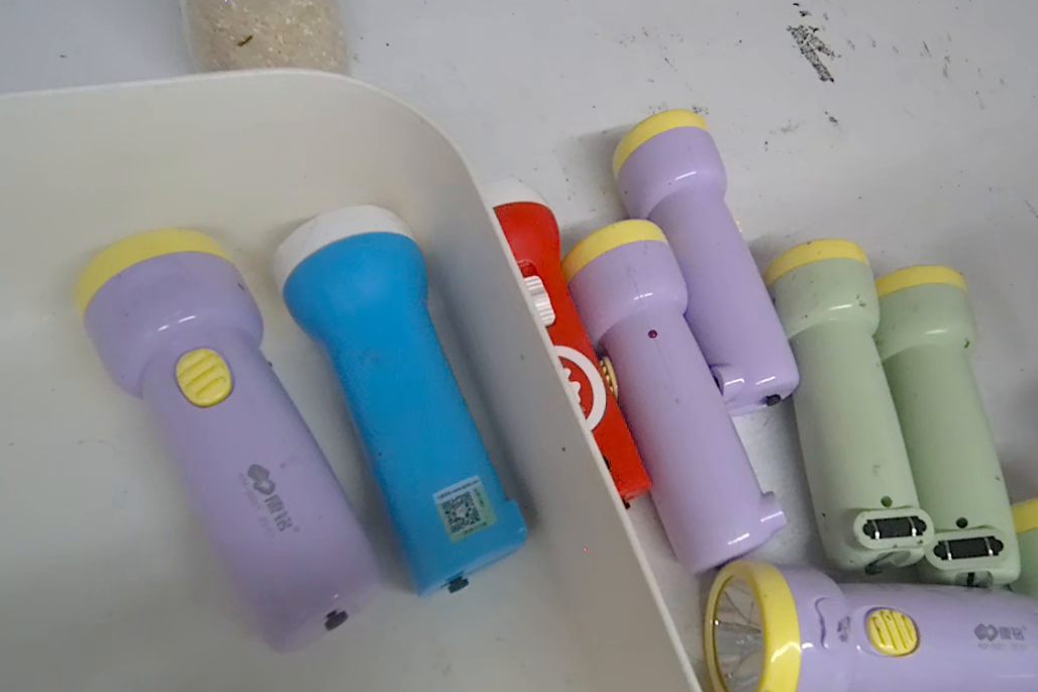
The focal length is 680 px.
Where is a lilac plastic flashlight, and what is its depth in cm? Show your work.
Position in the image: (169, 309)
Opposite edges: (125, 240), (346, 619)
Span in the image = √((346 − 125)² + (619 − 240)²) = 439 px
Actual span ≈ 12.2 cm
Distance from the camera = focal length × actual span ÷ span in the image = 680 × 12.2 ÷ 439 = 18.9 cm
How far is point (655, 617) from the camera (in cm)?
16.1
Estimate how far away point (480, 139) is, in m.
0.316
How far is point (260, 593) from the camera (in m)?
0.181
